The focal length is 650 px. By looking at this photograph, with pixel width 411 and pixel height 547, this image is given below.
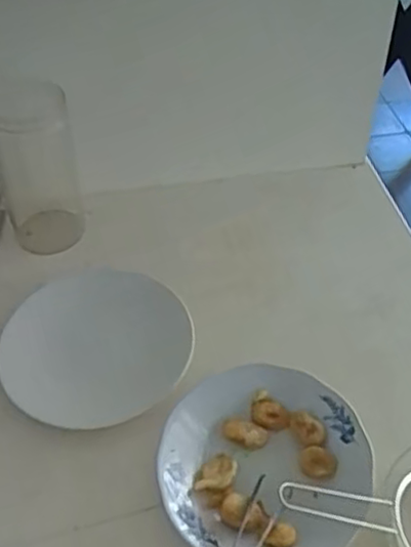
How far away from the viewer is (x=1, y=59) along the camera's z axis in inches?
29.52

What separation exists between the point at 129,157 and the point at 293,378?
400mm

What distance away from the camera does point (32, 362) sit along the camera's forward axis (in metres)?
0.71

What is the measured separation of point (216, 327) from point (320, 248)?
0.610 ft

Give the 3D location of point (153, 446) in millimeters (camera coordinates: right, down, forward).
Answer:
(-48, 161, 652)

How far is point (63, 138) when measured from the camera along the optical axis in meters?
0.73

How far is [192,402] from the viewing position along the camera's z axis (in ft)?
2.20

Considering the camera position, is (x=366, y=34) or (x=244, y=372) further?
(x=366, y=34)

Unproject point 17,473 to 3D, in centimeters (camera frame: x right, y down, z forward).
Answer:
(-17.2, 18.2, 65.1)

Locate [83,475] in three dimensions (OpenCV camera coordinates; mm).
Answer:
(-111, 184, 647)

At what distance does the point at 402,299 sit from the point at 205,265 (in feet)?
0.81

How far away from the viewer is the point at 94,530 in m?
0.62

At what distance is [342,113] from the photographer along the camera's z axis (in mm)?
901

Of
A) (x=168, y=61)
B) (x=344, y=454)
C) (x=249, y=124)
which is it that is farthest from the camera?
(x=249, y=124)

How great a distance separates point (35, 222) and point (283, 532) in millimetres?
488

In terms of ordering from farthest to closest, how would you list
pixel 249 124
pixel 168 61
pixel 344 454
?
pixel 249 124, pixel 168 61, pixel 344 454

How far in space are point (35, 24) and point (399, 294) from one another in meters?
0.54

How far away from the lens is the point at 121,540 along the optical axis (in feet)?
2.03

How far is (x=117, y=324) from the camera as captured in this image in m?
0.73

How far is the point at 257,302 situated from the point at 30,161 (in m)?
0.32

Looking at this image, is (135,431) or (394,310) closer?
(135,431)

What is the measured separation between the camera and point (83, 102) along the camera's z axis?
828 millimetres

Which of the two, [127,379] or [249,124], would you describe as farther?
[249,124]
